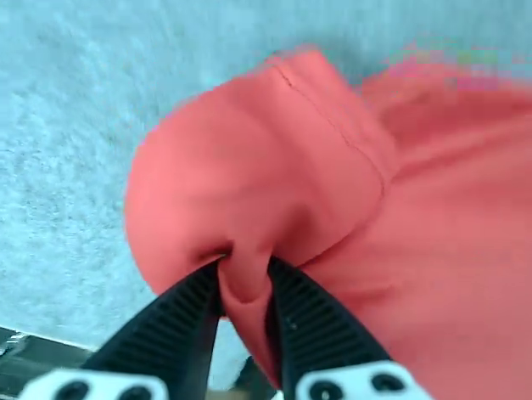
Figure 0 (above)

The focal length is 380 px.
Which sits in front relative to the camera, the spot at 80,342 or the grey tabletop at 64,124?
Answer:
The grey tabletop at 64,124
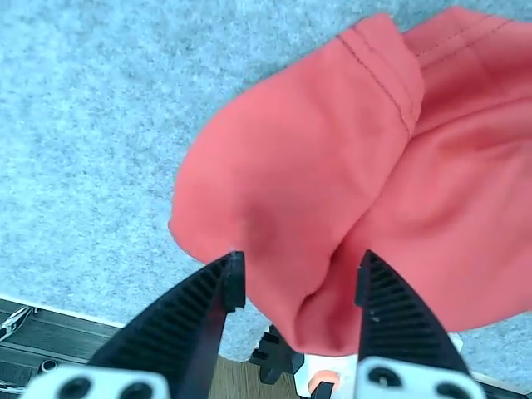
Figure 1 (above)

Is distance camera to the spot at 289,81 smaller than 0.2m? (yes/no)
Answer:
Yes
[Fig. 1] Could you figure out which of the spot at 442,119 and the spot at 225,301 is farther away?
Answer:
The spot at 442,119
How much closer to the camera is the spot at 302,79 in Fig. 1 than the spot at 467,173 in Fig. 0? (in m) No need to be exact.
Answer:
0.03m
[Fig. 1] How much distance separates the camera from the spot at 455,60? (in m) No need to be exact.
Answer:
0.16m
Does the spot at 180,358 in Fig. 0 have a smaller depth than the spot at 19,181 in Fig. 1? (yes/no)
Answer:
Yes
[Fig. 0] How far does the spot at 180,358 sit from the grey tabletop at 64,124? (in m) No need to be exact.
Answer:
0.14m
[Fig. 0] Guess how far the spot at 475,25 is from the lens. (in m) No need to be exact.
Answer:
0.16m
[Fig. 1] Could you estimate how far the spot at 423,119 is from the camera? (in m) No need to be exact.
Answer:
0.17m
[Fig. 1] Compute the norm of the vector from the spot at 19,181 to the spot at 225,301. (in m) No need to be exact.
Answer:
0.12m
